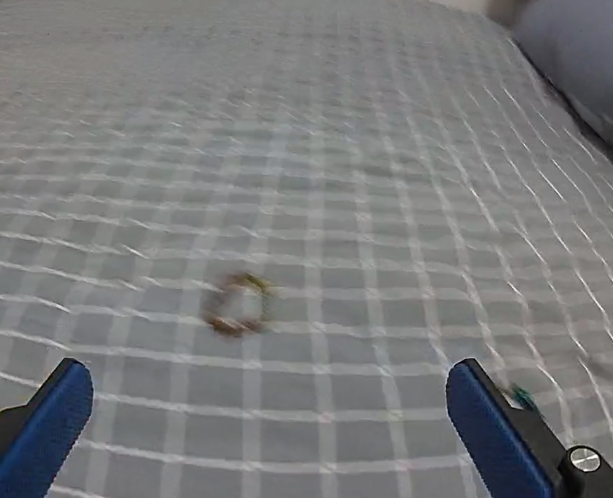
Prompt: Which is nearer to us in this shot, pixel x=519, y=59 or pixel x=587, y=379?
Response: Pixel x=587, y=379

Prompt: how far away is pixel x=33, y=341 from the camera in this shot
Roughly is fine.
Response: Approx. 11 inches

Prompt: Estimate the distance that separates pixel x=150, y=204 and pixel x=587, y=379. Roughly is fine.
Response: Approx. 18 inches

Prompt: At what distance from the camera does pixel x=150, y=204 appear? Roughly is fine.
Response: Approx. 17 inches

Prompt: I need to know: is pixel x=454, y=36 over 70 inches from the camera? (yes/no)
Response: No

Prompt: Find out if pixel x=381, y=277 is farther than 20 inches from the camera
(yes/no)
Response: No

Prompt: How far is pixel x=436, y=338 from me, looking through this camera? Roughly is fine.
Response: Approx. 13 inches

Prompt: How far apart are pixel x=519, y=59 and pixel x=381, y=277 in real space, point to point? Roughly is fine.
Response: Approx. 32 inches

